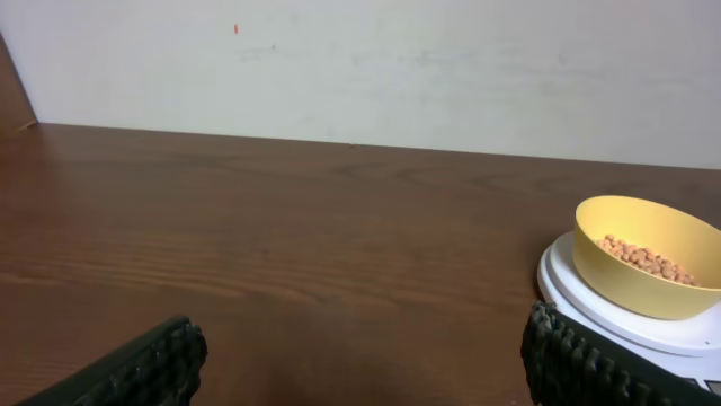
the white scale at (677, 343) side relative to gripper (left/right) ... right
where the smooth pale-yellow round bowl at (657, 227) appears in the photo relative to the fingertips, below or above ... above
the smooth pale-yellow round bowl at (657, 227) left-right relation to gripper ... right
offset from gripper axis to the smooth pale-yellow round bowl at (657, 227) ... right 26.6cm; down 9.1cm
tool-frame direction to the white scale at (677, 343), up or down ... down
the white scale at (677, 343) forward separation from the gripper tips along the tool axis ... 11.9cm
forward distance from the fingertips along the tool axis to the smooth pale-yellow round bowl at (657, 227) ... 21.6cm
